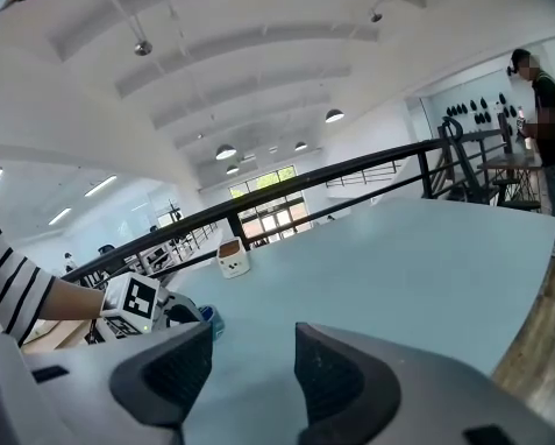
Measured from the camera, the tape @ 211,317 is 13 inches away.
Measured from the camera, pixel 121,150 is 82 inches away.
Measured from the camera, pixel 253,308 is 16 inches away.
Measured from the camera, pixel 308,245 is 28 inches away.
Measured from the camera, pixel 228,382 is 8 inches away.
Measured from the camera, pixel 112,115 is 73 inches away.
